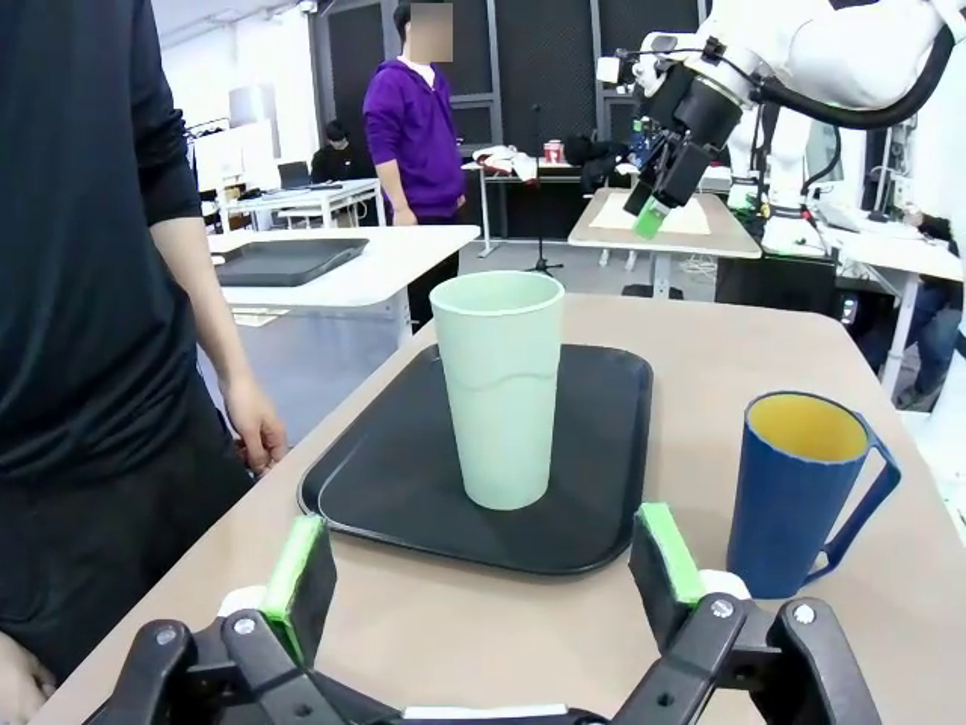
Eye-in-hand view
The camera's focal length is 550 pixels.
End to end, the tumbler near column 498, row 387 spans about 17.5 centimetres.
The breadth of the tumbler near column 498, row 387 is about 7.3 centimetres.
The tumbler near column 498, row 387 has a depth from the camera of 34.3 centimetres.
